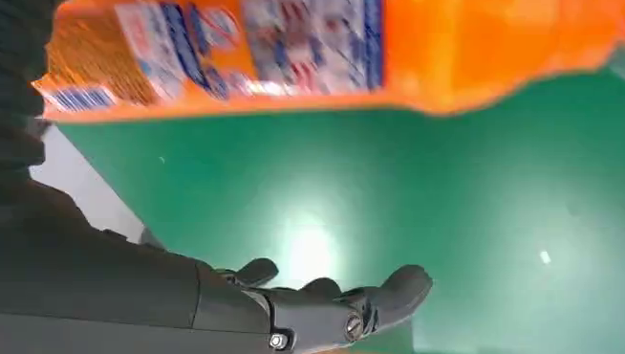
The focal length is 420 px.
camera-to-orange bottle at (350, 38) distance	0.160 meters
camera-to-spot at (131, 24) distance	0.164 meters
measured depth of the spot at (312, 3)	0.153 meters
